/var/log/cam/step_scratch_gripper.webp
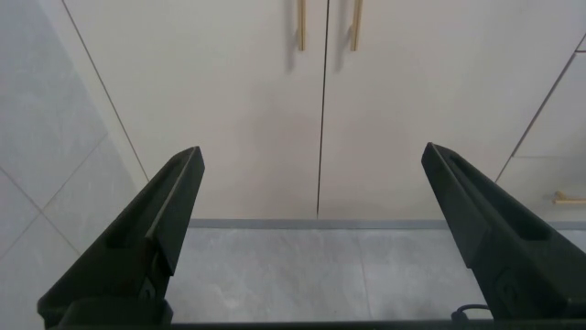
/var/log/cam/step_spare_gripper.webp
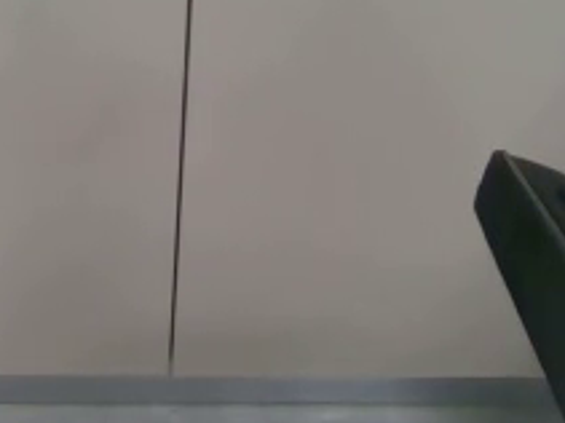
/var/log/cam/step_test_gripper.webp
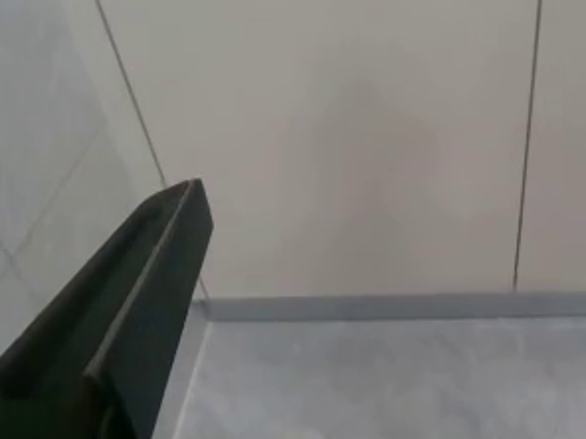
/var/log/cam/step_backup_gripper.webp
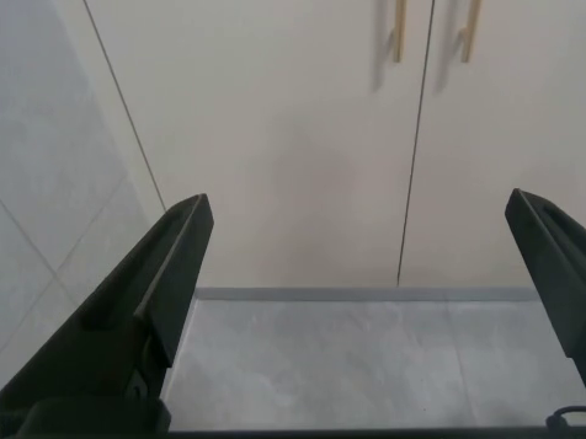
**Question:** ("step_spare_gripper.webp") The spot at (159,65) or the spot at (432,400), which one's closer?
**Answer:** spot at (159,65)

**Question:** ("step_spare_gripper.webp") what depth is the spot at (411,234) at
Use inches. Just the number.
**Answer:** 28.7

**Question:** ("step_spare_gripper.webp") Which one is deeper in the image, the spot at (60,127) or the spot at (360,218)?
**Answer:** spot at (360,218)

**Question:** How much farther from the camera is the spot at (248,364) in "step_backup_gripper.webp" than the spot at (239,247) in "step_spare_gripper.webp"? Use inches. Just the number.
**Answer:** 4.7

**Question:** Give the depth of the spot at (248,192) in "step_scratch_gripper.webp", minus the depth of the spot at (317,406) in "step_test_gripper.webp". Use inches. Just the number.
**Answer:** -5.2

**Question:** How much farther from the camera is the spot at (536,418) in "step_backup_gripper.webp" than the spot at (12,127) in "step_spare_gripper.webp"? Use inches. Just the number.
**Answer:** 3.8

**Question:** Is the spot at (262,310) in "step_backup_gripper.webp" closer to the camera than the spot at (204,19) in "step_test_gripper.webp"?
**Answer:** No

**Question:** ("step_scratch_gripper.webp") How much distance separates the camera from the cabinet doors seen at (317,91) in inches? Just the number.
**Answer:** 22.1

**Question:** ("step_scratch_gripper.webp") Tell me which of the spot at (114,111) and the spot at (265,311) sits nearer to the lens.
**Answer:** spot at (114,111)

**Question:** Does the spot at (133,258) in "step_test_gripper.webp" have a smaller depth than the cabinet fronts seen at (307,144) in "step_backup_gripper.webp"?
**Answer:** Yes

